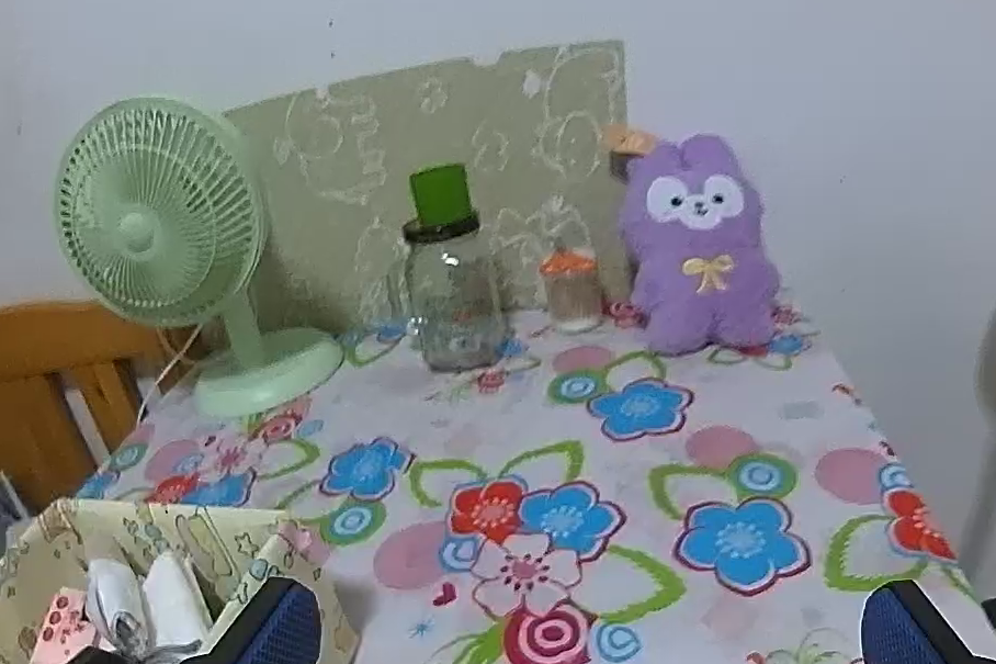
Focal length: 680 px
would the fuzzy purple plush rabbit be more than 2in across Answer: yep
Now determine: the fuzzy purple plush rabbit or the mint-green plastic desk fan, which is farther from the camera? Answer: fuzzy purple plush rabbit
